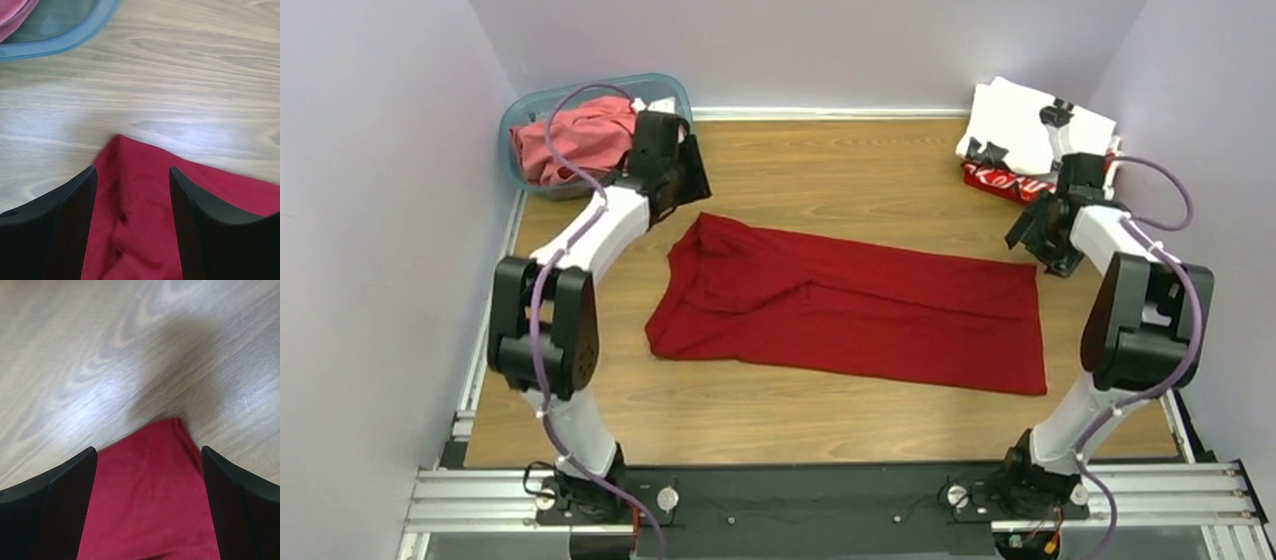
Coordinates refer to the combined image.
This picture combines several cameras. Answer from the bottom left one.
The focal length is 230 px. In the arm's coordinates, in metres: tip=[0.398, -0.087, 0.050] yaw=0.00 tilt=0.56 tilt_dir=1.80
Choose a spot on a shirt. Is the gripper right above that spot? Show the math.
Shirt: pixel (144, 502)
Where the gripper would land: (155, 432)
Error right in the picture ≈ -0.011 m
Error up in the picture ≈ -0.066 m
Picture right, in the arm's axes = (cos(yaw), sin(yaw)) = (cos(0.00), sin(0.00)) = (1.000, 0.000)
Picture up, in the arm's axes = (-sin(yaw), cos(yaw)) = (0.000, 1.000)
Move = error right × picture right + error up × picture up = -0.011 × (1.000, 0.000) + (-0.066) × (0.000, 1.000) = (-0.011, -0.066) m
New position = tip + move = (0.398, -0.087) + (-0.011, -0.066) = (0.387, -0.153) m
Distance to move = √((-0.011)² + (-0.066)²) = 0.067 m
Lined up (within 0.02 m)? 0.067 ≥ 0.02, so no
